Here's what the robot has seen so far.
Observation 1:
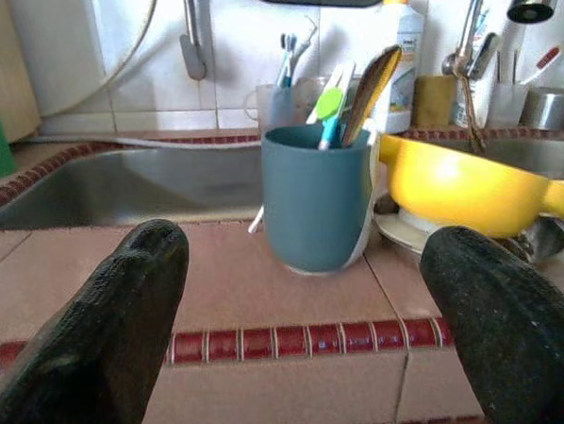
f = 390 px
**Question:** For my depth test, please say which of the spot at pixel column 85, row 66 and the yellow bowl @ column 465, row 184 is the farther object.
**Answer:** the spot at pixel column 85, row 66

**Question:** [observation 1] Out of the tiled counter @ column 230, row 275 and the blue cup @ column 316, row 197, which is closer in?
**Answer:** the blue cup

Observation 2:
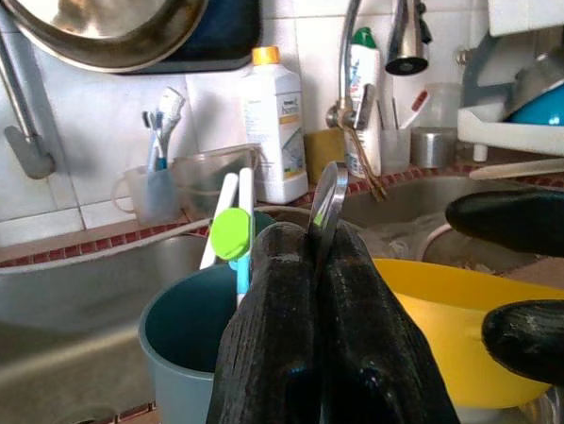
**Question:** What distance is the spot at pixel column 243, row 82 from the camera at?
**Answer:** approximately 0.57 metres

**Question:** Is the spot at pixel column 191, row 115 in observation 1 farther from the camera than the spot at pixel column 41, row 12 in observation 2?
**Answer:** yes

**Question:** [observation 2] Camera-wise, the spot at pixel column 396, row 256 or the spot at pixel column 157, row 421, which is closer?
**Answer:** the spot at pixel column 157, row 421

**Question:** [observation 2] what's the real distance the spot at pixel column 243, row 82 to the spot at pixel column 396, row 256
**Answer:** approximately 0.36 metres

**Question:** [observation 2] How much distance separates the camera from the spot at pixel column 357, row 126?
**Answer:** approximately 0.64 metres

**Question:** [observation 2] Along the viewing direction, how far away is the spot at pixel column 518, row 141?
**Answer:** approximately 0.62 metres

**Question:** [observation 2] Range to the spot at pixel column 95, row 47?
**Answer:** approximately 0.48 metres

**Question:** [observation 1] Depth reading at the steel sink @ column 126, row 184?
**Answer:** approximately 0.66 metres

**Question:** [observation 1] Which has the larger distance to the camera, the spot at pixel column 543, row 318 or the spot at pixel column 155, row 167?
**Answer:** the spot at pixel column 155, row 167

